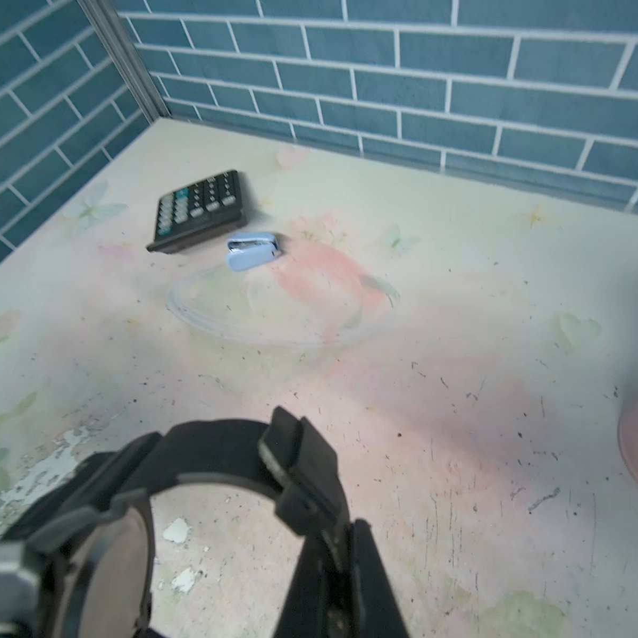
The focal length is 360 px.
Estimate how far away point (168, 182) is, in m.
0.559
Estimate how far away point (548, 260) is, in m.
0.374
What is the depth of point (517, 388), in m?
0.310
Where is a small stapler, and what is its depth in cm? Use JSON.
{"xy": [253, 249], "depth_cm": 42.0}
